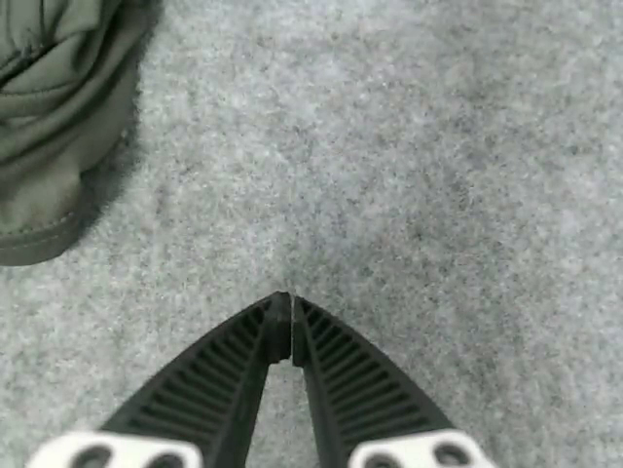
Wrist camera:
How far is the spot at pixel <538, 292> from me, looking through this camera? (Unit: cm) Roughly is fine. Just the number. 14
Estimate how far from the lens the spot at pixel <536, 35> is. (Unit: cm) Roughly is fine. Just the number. 14
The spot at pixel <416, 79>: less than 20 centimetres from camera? yes
